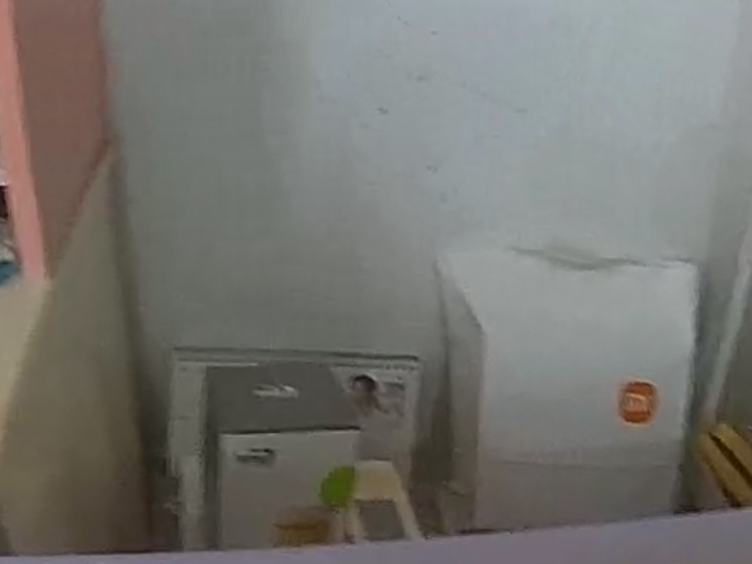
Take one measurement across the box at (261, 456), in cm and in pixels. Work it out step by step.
Real span ≈ 9.3 cm
Opposite edges: (211, 459), (356, 451)
Span in the image = √((356 - 211)² + (459 - 451)²) = 145 px
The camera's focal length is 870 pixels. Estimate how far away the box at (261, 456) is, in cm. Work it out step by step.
Depth = focal length × real span / span in the image = 870 × 9.3 / 145 = 55.8 cm
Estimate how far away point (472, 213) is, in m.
0.79
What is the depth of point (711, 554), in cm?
34.2
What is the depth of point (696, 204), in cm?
82.1
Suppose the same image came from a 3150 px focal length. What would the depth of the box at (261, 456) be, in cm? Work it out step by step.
Depth = focal length × real span / span in the image = 3150 × 9.3 / 145 = 202.0 cm
